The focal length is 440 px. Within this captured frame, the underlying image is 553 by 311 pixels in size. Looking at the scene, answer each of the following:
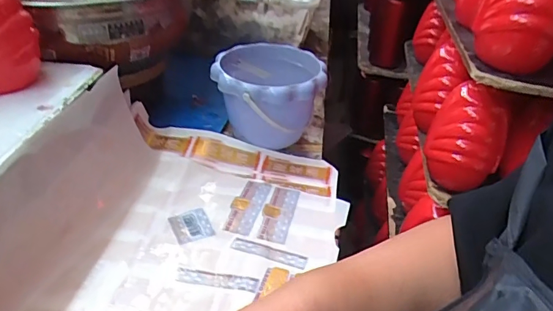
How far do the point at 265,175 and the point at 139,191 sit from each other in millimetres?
164

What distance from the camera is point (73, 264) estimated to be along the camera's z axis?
44.8cm

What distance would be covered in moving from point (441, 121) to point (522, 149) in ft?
0.336

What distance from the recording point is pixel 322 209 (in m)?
0.552

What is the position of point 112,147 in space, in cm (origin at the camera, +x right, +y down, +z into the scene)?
(-20.2, -0.9, 54.9)

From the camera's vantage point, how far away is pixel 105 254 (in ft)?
1.524

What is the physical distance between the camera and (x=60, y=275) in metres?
0.435

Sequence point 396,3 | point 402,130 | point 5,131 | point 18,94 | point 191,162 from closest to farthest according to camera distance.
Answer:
point 5,131 → point 18,94 → point 191,162 → point 402,130 → point 396,3

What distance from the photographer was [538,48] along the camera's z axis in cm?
43.1

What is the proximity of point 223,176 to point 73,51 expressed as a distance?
9.42 inches

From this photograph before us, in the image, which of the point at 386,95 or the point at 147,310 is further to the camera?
the point at 386,95

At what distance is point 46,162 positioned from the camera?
1.416 feet

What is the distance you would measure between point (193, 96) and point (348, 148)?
0.778 meters

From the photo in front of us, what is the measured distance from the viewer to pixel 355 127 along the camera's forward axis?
1496mm

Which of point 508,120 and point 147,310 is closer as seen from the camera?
point 147,310

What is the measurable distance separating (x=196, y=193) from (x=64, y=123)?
0.589ft

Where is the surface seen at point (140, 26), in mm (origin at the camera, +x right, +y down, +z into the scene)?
(-169, -160, 549)

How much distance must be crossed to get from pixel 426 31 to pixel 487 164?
490mm

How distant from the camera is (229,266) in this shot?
1.524 ft

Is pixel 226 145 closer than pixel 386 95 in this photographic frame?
Yes

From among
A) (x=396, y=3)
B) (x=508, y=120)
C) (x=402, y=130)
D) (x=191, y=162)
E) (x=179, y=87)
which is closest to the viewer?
(x=508, y=120)

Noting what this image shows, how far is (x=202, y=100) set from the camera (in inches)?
29.85

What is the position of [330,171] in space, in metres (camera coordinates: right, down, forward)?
(0.075, 0.022, 0.623)
